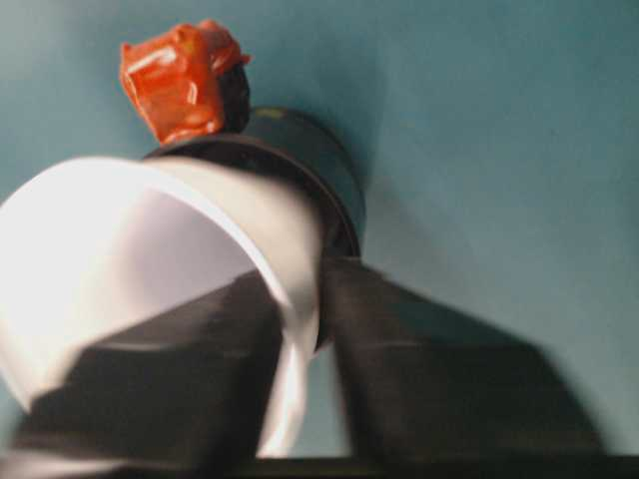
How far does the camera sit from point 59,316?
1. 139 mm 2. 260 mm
1.
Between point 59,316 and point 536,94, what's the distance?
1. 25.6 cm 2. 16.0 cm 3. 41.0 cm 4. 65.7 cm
2.
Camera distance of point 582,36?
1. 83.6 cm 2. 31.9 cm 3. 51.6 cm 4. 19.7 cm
4.
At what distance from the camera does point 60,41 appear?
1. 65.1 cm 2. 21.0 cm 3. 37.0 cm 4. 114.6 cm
2.
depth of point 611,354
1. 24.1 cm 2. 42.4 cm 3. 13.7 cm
1.
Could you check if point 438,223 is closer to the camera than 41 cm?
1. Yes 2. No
1.
